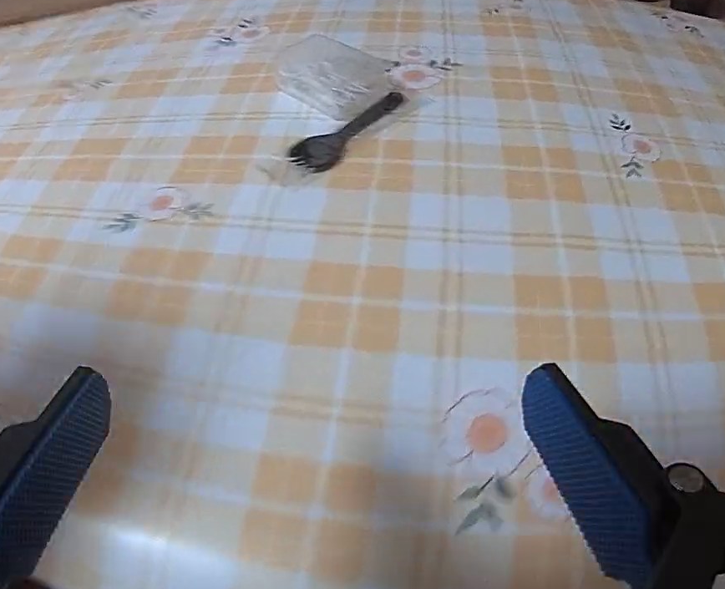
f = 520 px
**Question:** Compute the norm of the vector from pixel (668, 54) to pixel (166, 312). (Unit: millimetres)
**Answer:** 477 mm

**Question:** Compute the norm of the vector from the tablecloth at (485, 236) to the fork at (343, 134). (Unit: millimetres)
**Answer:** 119 mm

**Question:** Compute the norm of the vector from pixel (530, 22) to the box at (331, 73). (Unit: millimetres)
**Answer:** 225 mm

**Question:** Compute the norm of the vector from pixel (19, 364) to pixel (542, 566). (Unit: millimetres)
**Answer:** 269 mm

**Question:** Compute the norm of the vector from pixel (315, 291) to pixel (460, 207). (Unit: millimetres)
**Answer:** 95 mm

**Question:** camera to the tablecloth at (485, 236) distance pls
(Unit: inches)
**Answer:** 10.6 in

